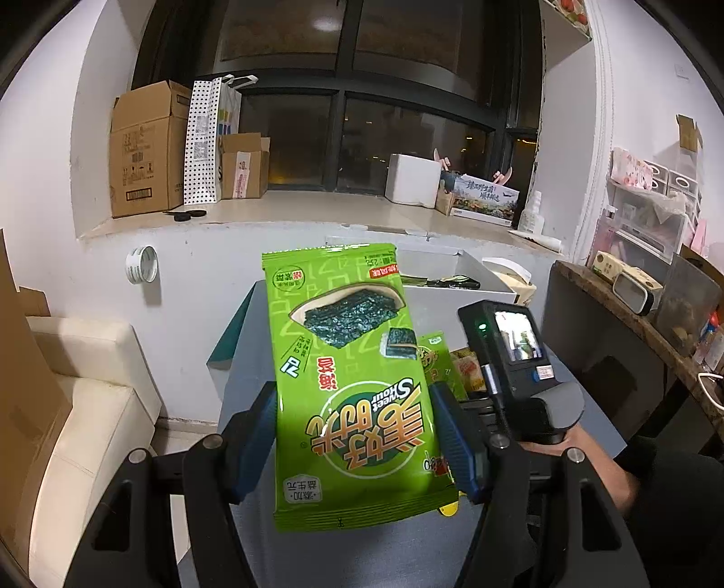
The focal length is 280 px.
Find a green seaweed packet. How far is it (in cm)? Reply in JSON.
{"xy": [358, 450], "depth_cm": 10.0}
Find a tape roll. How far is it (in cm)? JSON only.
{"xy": [141, 262], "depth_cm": 45.1}
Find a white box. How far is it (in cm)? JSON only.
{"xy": [413, 178], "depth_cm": 87.6}
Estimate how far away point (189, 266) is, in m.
0.541
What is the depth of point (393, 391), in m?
0.111
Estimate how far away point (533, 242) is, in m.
0.790
